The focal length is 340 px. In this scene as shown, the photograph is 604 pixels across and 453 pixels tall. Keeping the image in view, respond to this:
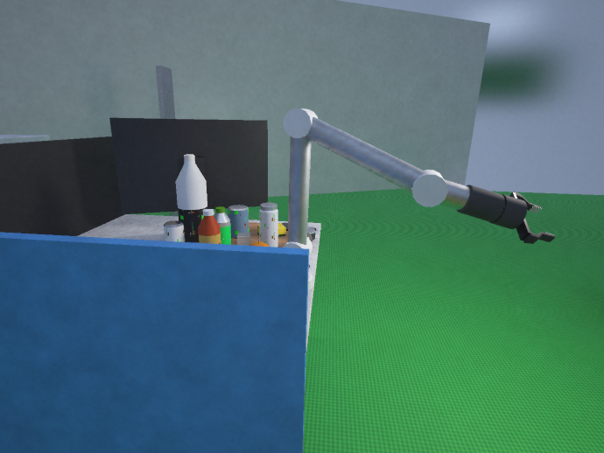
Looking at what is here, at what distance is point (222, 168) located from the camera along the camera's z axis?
1.290 metres

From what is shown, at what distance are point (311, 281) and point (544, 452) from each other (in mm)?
1008

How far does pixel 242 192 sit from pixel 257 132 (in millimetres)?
238

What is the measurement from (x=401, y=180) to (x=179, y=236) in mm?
613

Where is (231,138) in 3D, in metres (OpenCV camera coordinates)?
(-0.263, -0.328, 1.269)

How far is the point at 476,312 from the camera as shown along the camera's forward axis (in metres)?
1.968

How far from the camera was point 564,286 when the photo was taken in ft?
7.603

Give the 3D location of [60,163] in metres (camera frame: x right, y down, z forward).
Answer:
(-0.811, -0.211, 1.134)

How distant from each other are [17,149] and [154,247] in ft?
2.913

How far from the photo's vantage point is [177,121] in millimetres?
1192

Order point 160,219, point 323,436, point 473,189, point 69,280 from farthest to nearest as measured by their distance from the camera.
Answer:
point 160,219 > point 323,436 > point 473,189 > point 69,280

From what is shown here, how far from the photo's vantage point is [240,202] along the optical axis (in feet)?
4.429

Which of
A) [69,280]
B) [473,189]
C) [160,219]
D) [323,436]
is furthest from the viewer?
[160,219]

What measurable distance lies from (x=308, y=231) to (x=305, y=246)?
0.384m

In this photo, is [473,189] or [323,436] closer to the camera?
[473,189]

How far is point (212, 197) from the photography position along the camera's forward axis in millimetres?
1308

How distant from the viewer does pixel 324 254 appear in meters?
2.761

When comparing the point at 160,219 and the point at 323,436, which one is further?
the point at 160,219

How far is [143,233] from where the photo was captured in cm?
127.8

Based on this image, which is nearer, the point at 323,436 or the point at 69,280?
the point at 69,280

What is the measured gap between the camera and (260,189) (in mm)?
1362

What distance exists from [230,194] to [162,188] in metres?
0.248

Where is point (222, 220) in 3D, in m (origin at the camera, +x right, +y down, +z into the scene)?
(-0.254, -0.019, 1.091)
